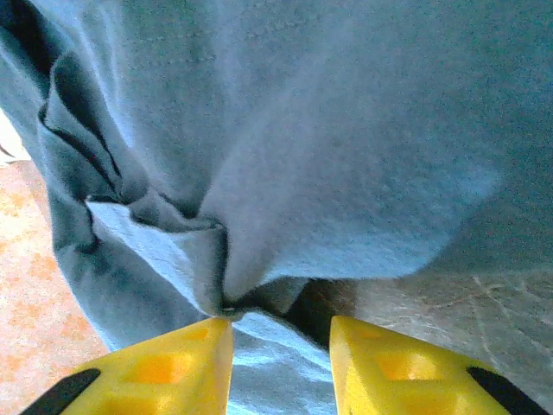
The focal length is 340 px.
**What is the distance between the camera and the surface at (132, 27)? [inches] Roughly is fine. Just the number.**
4

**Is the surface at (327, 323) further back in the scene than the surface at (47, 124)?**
no

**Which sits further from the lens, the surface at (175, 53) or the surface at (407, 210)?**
surface at (175, 53)

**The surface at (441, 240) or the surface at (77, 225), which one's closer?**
surface at (441, 240)

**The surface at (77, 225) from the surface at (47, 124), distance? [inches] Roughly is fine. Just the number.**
2

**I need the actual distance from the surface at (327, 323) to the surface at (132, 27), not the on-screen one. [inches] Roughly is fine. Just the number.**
4

